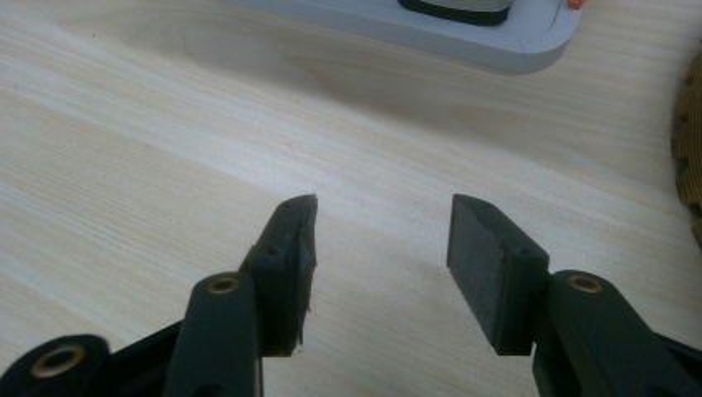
Which is nearest the camera out of the point at (53, 210) and the point at (636, 136)? Reply in plain English. -> Of the point at (53, 210) and the point at (636, 136), the shallower in depth is the point at (636, 136).
Say the depth of the point at (91, 30). Roughly is fine. Reply in plain English. -> The distance from the camera to the point at (91, 30) is 21 cm.
Which is farther away in this picture, the point at (101, 66) or the point at (570, 126)? Reply in plain English. -> Of the point at (101, 66) and the point at (570, 126), the more distant from the viewpoint is the point at (101, 66).
Work out how far the point at (91, 30) is from the point at (101, 66). Roughly is fine. Reply in plain English. -> The point at (101, 66) lies at a distance from the point at (91, 30) of about 3 cm.
Please estimate how far the point at (570, 126) lies from the point at (221, 42). Roughly is fine. Reply in plain English. -> The actual distance between the point at (570, 126) and the point at (221, 42) is close to 18 cm.
Distance, the point at (53, 210) to the point at (636, 136)? Roughly is fine. Reply in plain English. -> The point at (636, 136) lies at a distance from the point at (53, 210) of about 26 cm.
Where along the depth axis is the point at (221, 42), counting from the camera? Roughly is fine. Reply in plain English. -> The estimated depth of the point at (221, 42) from the camera is 19 cm.
Tell me if the point at (146, 138) is beyond 30 cm from the camera. (yes/no) -> no
